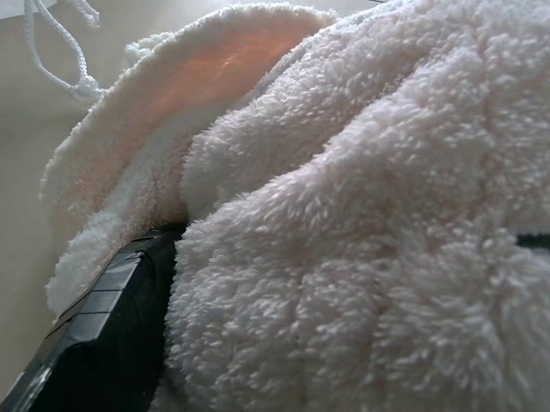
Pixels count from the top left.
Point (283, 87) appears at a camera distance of 0.070 m.
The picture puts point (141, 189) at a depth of 0.088 m.
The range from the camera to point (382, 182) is 0.053 m.
